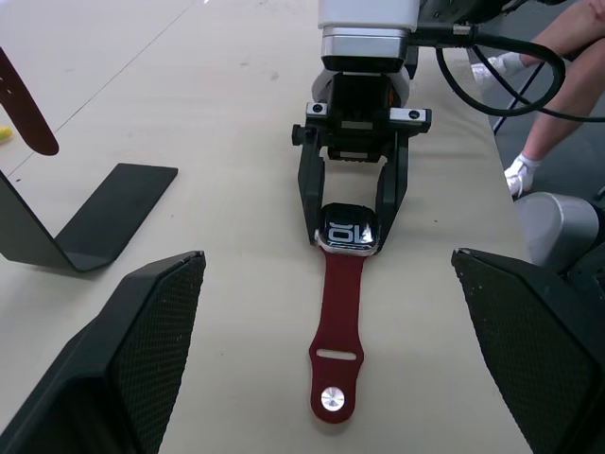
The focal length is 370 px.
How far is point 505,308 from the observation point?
7.9 centimetres

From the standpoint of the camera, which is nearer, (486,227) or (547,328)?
(547,328)

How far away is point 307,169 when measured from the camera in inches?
9.56

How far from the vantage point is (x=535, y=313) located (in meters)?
0.07

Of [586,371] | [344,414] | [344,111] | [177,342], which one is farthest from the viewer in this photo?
[344,111]

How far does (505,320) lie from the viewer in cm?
7.9

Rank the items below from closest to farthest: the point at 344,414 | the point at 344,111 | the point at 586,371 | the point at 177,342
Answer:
the point at 586,371, the point at 177,342, the point at 344,414, the point at 344,111

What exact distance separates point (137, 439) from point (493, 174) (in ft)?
0.98

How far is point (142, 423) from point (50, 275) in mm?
239

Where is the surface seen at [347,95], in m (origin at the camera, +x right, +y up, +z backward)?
(0.030, 0.084, -0.233)

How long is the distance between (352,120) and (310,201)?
0.06 meters

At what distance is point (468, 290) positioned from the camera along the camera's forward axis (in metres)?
0.10

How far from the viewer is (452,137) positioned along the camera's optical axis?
1.070 feet

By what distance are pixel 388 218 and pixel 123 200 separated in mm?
217

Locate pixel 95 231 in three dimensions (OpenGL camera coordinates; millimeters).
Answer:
(-157, -3, -282)

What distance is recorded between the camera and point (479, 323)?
90 millimetres

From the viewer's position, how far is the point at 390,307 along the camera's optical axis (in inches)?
8.38

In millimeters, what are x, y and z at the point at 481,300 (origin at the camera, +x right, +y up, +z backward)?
(44, -18, -89)

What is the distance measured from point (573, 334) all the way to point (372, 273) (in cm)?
16.8

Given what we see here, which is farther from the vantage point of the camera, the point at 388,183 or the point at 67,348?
the point at 388,183

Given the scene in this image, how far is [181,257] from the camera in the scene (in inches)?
3.69

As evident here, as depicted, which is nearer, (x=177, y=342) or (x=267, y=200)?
(x=177, y=342)

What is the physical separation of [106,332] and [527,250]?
0.822 ft
